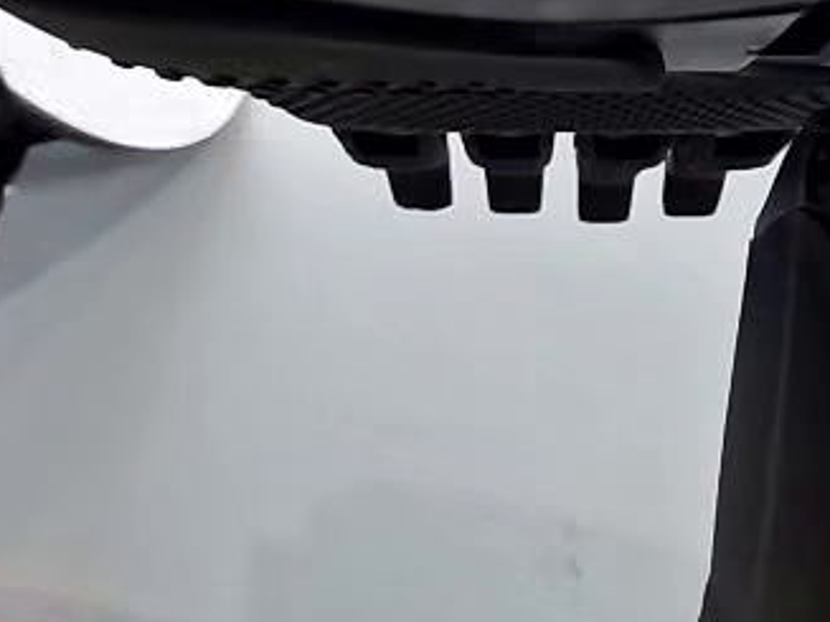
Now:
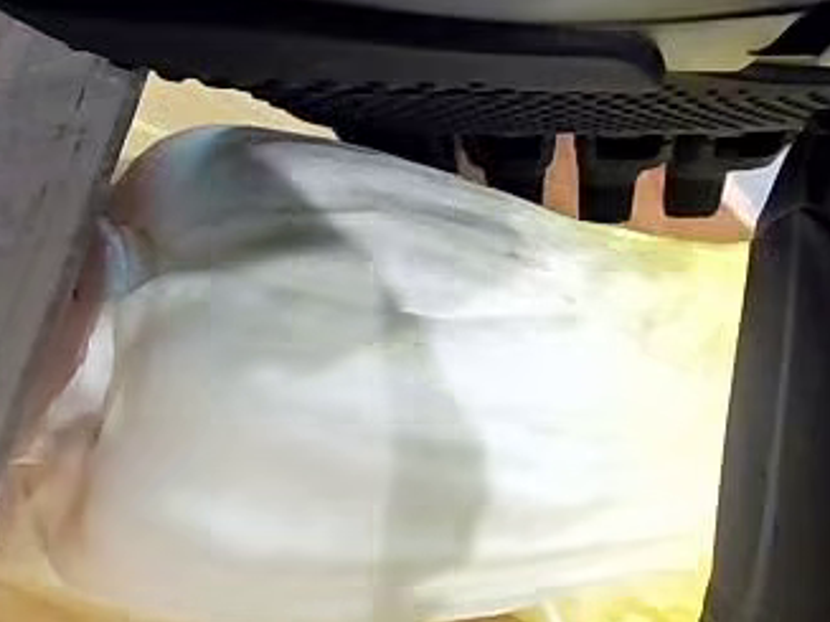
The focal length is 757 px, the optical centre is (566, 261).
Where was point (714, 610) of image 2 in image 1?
on the gripper
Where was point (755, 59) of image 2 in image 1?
on the gripper
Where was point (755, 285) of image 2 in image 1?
on the gripper
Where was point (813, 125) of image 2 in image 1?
on the gripper
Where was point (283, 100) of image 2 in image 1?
on the gripper
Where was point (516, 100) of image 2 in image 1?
on the gripper
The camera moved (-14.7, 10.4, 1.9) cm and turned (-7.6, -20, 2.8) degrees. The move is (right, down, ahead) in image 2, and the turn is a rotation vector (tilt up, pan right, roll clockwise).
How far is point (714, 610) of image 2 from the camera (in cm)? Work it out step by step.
Match in image 1: it moves with the camera, so can't triangulate
Depth by eye: about 8.1 cm
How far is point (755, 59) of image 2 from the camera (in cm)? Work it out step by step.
Match in image 1: it moves with the camera, so can't triangulate
Depth by eye: about 6.1 cm
